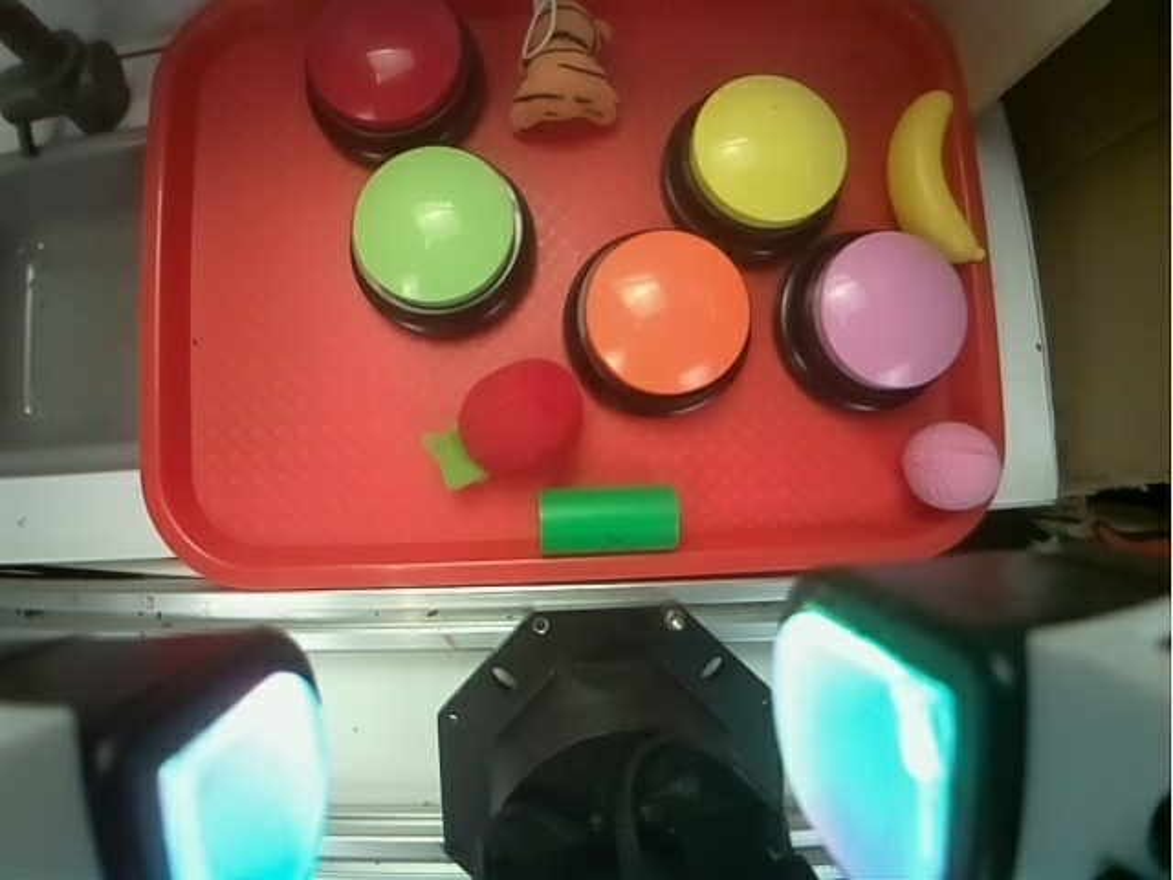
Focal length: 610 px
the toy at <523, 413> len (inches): 2.7
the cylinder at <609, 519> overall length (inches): 2.4
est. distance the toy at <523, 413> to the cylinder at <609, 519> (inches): 2.4
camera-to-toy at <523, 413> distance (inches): 9.8
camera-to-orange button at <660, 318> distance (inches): 10.0
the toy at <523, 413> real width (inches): 1.7
